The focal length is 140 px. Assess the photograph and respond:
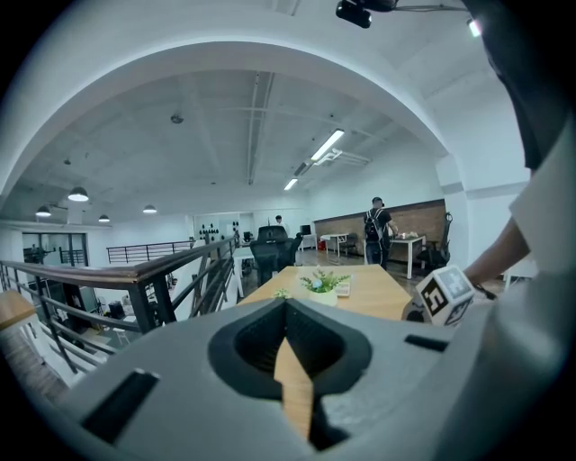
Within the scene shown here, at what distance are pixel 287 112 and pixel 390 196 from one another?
3.00 m

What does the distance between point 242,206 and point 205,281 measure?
2904mm

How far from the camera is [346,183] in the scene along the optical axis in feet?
13.80

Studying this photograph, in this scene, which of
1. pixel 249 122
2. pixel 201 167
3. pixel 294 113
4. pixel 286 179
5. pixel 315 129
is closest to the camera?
pixel 294 113

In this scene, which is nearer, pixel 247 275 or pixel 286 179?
pixel 247 275

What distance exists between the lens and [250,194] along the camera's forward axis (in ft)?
16.70

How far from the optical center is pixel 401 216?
2.71 m

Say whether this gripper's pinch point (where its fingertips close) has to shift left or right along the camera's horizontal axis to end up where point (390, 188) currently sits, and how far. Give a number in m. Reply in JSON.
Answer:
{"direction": "right", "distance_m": 2.551}

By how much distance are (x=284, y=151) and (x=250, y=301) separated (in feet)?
13.74

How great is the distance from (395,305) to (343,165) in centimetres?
480.8

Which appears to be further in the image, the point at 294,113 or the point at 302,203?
the point at 302,203

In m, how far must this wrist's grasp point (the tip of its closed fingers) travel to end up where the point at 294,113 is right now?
2.88

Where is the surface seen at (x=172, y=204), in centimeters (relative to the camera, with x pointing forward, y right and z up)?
(406.4, -423.1, 94.5)

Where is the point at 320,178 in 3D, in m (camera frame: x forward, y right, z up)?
(5.327, 1.369, 2.146)

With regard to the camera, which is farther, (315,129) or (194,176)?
(194,176)

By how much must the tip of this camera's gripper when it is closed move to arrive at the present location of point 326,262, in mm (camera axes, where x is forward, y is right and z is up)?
(3804, 1142, -903)

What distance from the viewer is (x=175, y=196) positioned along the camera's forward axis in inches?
161.61

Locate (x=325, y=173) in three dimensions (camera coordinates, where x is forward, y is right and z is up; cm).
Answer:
(482.2, 142.5, 217.1)

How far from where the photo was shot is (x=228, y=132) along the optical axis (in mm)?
2705

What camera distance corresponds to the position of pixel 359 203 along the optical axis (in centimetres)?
384.6

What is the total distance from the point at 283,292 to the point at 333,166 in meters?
4.69

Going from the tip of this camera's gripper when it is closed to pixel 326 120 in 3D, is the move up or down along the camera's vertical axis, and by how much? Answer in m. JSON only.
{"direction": "up", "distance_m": 2.236}

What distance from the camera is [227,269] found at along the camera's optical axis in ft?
7.66

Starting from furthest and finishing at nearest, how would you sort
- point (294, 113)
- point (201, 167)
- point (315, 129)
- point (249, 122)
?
point (201, 167), point (315, 129), point (249, 122), point (294, 113)

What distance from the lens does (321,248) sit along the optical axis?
18.456ft

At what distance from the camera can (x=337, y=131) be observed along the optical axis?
220.7 cm

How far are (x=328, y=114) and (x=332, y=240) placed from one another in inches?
157.23
